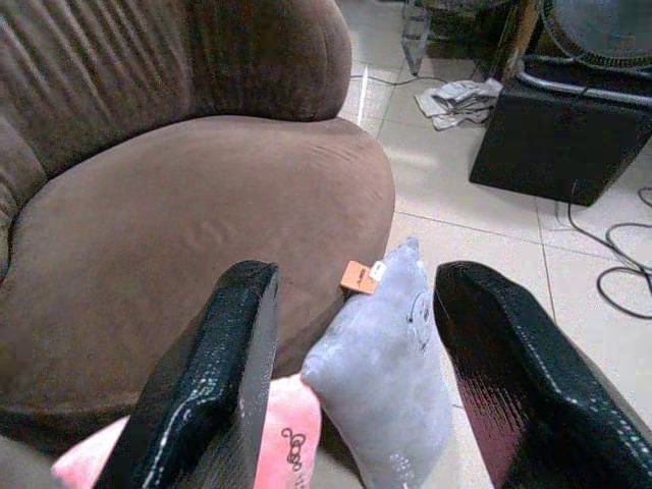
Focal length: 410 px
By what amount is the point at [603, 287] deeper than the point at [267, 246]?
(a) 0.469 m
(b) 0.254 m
a
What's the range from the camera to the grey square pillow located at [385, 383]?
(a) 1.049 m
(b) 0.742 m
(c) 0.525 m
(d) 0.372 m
c
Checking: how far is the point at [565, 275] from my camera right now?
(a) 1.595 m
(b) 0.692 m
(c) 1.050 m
c
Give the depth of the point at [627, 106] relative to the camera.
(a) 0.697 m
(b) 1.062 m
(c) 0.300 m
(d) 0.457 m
b
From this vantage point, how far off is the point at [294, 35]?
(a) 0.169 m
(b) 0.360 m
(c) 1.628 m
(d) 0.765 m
d
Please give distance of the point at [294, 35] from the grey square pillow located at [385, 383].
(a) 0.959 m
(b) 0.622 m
b
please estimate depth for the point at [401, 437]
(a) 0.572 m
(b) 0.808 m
a
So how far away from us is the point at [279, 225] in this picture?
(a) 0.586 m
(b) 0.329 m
a
